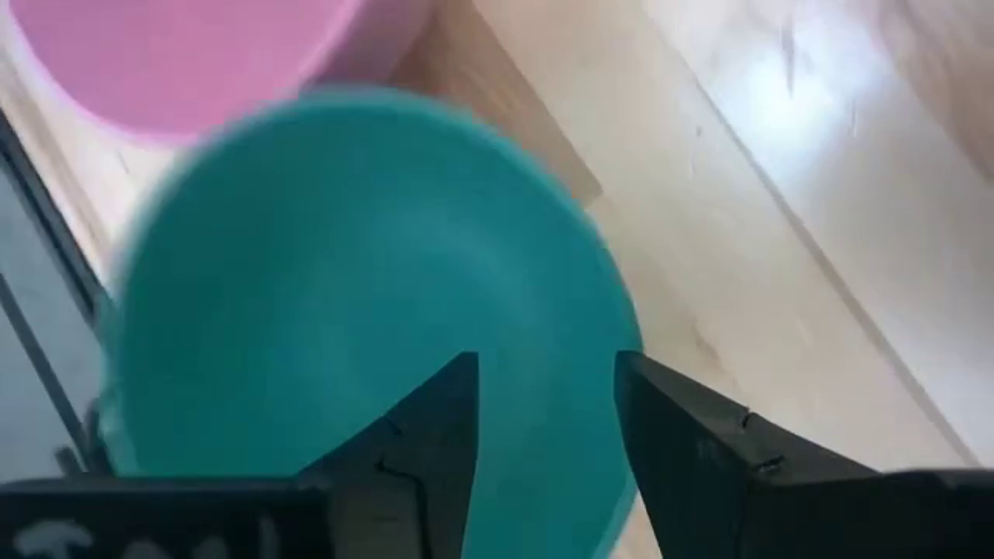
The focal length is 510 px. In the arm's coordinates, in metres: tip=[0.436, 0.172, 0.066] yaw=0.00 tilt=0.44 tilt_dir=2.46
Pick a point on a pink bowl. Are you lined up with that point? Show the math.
Pink bowl: at (166, 64)
Going straight down, the gripper lands at: (588, 329)
Offset right in the picture ≈ -0.144 m
Offset up in the picture ≈ 0.089 m
Picture right, in the arm's axes = (cos(yaw), sin(yaw)) = (cos(0.00), sin(0.00)) = (1.000, 0.000)
Picture up, in the arm's axes = (-sin(yaw), cos(yaw)) = (0.000, 1.000)
Move = offset right · picture right + offset up · picture up = -0.144 · (1.000, 0.000) + 0.089 · (0.000, 1.000) = (-0.144, 0.089) m
Goal = tip + move = (0.436, 0.172) + (-0.144, 0.089) = (0.292, 0.261) m
Distance to move = √((-0.144)² + 0.089²) = 0.169 m
Lined up (within 0.02 m)? 0.169 ≥ 0.02, so no
